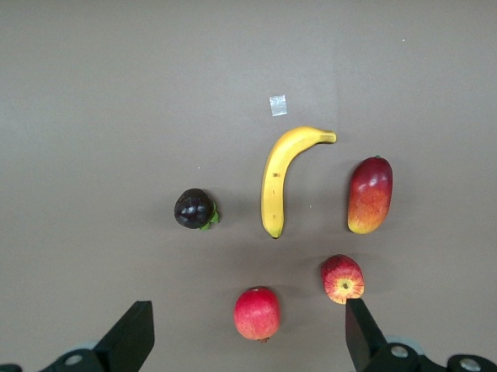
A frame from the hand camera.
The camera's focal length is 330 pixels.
If a detector's box slid from the dark purple fruit at (195, 211) onto the banana by mistake, did it slide right or left?
1) right
2) left
1
From the viewpoint of someone facing the lens, which side is the dark purple fruit at (195, 211) on when compared to the banana, left or right?
1) left
2) right
2
Which half of the photo would a careless crop have to discard to lose the apple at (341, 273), left or right?
1) right
2) left
1
If the picture loses rows of pixels from its bottom, does the banana outlast the apple?
1) yes
2) no
1
To move the apple to the centre of the picture, should it be slid right or left?
1) right
2) left
2
